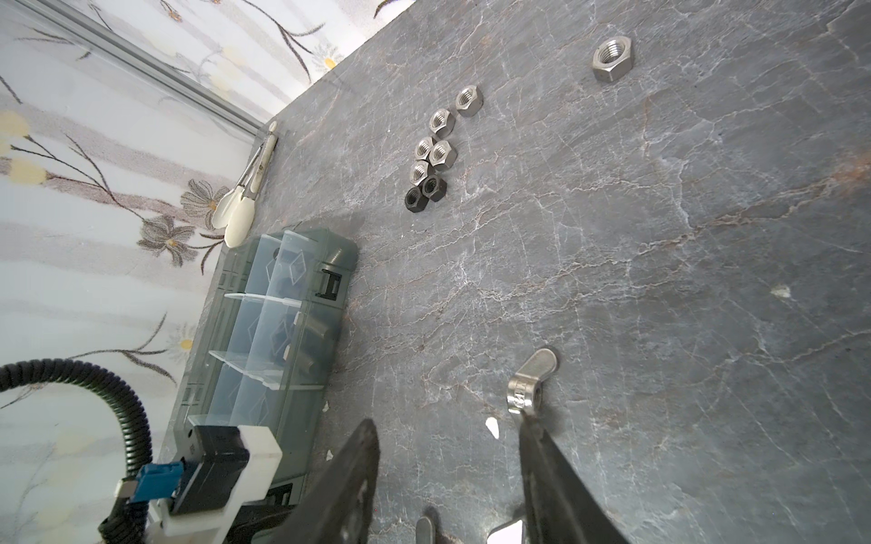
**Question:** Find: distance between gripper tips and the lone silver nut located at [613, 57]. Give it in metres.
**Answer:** 0.251 m.

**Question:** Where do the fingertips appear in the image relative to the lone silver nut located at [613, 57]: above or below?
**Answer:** Below.

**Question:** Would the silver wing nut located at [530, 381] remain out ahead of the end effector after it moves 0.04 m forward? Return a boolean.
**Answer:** True

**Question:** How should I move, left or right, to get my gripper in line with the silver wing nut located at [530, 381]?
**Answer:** Right.

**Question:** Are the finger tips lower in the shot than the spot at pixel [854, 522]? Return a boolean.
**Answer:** False.

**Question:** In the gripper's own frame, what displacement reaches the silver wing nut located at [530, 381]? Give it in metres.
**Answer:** 0.052 m right, then 0.056 m down, then 0.072 m forward.

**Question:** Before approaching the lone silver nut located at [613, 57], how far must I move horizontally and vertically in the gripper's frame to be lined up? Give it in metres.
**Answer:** 0.120 m right, then 0.110 m up.

